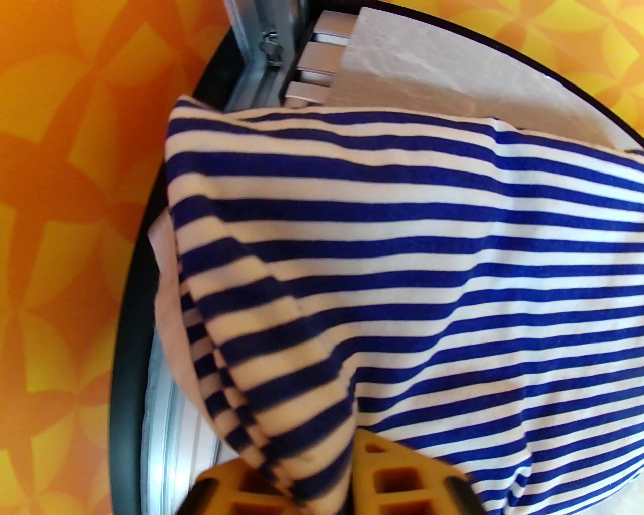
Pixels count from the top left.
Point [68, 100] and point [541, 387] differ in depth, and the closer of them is point [68, 100].
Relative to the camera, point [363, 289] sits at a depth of 10.2 cm.
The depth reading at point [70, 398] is 9.2 cm.
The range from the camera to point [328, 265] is 10.0 cm.
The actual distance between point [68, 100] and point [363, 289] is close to 10.7 cm.
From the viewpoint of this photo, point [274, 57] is 15.8 cm away.
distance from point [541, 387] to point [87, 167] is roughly 19.2 cm
